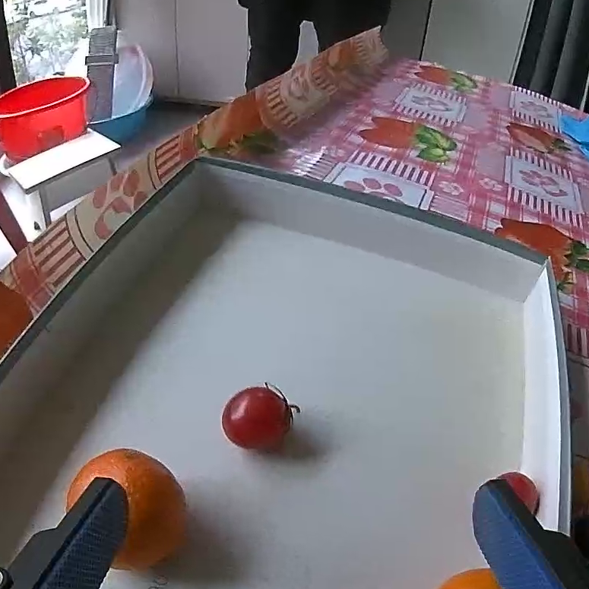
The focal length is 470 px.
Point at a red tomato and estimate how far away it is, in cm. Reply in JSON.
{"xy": [255, 417], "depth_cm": 16.1}
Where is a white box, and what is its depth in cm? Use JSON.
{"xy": [551, 319], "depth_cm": 19.5}
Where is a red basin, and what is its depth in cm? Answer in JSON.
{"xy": [41, 116], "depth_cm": 104.3}
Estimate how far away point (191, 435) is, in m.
0.18
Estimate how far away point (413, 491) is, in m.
0.17
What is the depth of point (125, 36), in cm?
129.6
